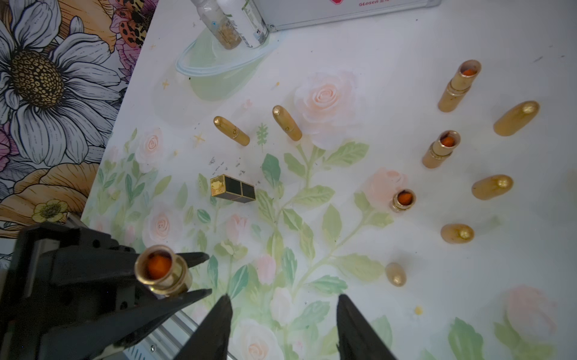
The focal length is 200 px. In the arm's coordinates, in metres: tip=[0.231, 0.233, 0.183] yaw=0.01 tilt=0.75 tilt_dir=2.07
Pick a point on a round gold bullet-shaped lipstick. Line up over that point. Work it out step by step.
Round gold bullet-shaped lipstick: pixel (493, 185)
Spot straight below the gripper: (340, 255)
Offset right in the image ≈ 0.145 m
Offset up in the image ≈ 0.071 m
Image right, in the arm's axes = (cos(yaw), sin(yaw)) = (cos(0.01), sin(0.01)) = (1.000, 0.010)
Image up, in the arm's axes = (-sin(yaw), cos(yaw)) = (-0.010, 1.000)
Move = offset right * image right + offset up * image up = 0.145 * (1.000, 0.010) + 0.071 * (-0.010, 1.000) = (0.144, 0.072) m
Target = tip + move = (0.231, 0.233) + (0.144, 0.072) = (0.375, 0.305) m
Distance to move = sqrt(0.144^2 + 0.072^2) = 0.161 m
Lined up before moving (within 0.02 m)? 0.161 >= 0.02, so no
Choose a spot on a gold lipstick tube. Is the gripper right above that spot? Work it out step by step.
Gold lipstick tube: pixel (459, 84)
Spot straight below the gripper: (340, 255)
Offset right in the image ≈ 0.127 m
Offset up in the image ≈ 0.164 m
Image right, in the arm's axes = (cos(yaw), sin(yaw)) = (cos(0.01), sin(0.01)) = (1.000, 0.010)
Image up, in the arm's axes = (-sin(yaw), cos(yaw)) = (-0.010, 1.000)
Move = offset right * image right + offset up * image up = 0.127 * (1.000, 0.010) + 0.164 * (-0.010, 1.000) = (0.125, 0.165) m
Target = tip + move = (0.231, 0.233) + (0.125, 0.165) = (0.356, 0.398) m
Distance to move = sqrt(0.125^2 + 0.165^2) = 0.207 m
Lined up (within 0.02 m)? 0.207 >= 0.02, so no
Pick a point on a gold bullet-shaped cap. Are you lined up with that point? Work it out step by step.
Gold bullet-shaped cap: pixel (227, 128)
Spot straight below the gripper: (340, 255)
Offset right in the image ≈ -0.147 m
Offset up in the image ≈ 0.164 m
Image right, in the arm's axes = (cos(yaw), sin(yaw)) = (cos(0.01), sin(0.01)) = (1.000, 0.010)
Image up, in the arm's axes = (-sin(yaw), cos(yaw)) = (-0.010, 1.000)
Move = offset right * image right + offset up * image up = -0.147 * (1.000, 0.010) + 0.164 * (-0.010, 1.000) = (-0.149, 0.163) m
Target = tip + move = (0.231, 0.233) + (-0.149, 0.163) = (0.082, 0.396) m
Distance to move = sqrt((-0.149)^2 + 0.163^2) = 0.221 m
Lined up (within 0.02 m)? 0.221 >= 0.02, so no
